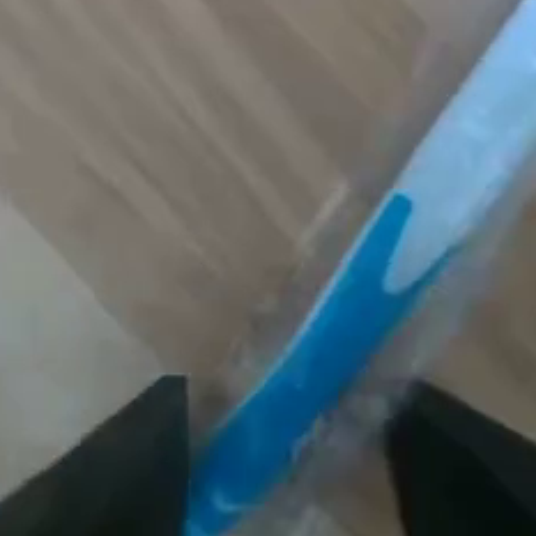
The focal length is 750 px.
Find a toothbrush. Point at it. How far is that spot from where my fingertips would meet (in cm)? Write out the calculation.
Where the fingertips would meet: pixel (301, 408), depth ≈ 11.0 cm
Toothbrush: pixel (495, 120), depth ≈ 9.7 cm
Forward = object depth - fingertip depth = 9.7 - 11.0 = -1.3 cm
Right of the fingertips ≈ 2.4 cm
Down from the fingertips ≈ -4.0 cm
Total distance = sqrt(forward^2 + right^2 + down^2) = sqrt((-1.3)^2 + 2.4^2 + (-4.0)^2) = 4.8 cm
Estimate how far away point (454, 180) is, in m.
0.098
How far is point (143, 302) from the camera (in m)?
0.110
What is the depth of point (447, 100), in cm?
10.6
